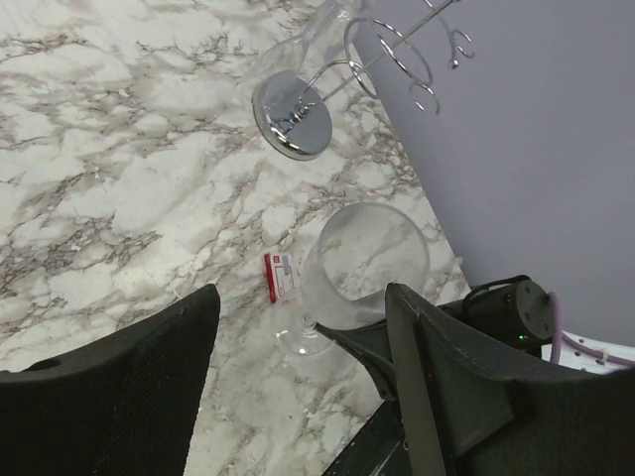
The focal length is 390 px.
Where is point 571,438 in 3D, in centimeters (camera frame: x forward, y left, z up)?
(4.7, -3.1, -2.4)

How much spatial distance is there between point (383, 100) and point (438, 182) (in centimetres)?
22.0

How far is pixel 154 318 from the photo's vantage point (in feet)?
0.344

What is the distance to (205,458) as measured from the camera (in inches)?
17.07

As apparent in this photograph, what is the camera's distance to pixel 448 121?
0.791 m

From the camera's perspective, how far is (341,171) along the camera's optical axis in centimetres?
69.2

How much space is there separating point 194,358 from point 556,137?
2.477 feet

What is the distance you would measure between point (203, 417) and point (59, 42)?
1.530ft

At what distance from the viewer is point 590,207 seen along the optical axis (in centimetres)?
68.6

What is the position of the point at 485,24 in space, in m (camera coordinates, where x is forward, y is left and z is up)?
(0.683, -0.292, 0.389)

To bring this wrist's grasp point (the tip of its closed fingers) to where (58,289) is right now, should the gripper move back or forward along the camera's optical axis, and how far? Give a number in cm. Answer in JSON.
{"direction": "forward", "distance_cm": 23.8}

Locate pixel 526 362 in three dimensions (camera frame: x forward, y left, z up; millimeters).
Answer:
(74, -39, -23)

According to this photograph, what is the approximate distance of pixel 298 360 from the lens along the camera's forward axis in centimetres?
54.0

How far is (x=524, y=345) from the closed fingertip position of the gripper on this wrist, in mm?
307

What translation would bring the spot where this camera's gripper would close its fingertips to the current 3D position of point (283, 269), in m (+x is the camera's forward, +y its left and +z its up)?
(0.395, 0.046, -0.018)

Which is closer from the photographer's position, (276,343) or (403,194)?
(276,343)

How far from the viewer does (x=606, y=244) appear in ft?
2.266

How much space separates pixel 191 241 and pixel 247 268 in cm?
8.2

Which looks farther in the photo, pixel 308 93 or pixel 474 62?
pixel 474 62

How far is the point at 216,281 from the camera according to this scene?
0.494 metres

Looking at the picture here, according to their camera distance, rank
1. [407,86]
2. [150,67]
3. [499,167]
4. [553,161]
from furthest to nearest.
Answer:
[407,86]
[499,167]
[553,161]
[150,67]

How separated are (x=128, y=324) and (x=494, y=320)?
37.9 cm

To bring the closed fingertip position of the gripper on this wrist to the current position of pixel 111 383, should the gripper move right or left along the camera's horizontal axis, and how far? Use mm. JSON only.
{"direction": "left", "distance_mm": 31}

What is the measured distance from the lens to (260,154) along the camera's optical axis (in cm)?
58.8

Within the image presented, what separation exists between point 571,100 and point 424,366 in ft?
2.385

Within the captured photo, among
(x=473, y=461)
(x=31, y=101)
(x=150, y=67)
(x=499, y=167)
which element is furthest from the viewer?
(x=499, y=167)

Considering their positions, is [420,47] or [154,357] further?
[420,47]
